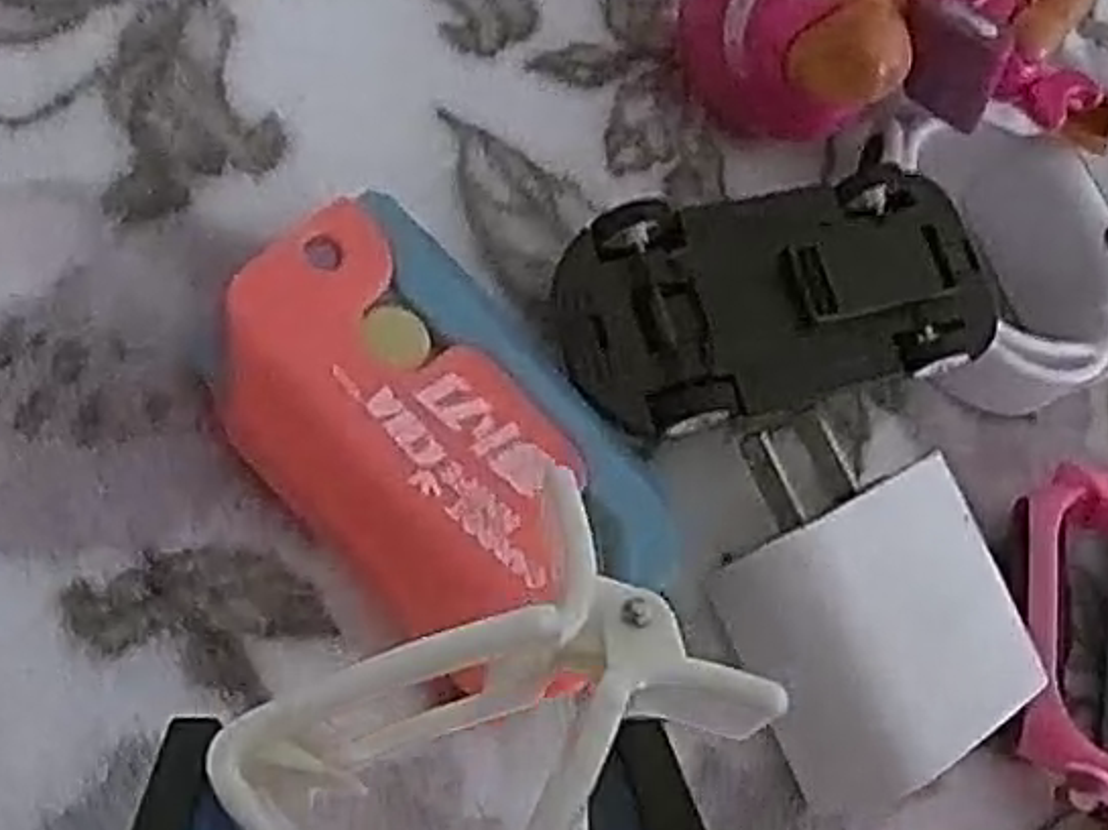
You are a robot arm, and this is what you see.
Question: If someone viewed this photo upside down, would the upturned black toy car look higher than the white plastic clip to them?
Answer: no

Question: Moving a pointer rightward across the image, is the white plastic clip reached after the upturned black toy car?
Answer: no

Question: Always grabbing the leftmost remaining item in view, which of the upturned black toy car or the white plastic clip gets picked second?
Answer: the upturned black toy car

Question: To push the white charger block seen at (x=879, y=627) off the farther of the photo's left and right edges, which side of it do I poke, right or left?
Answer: right

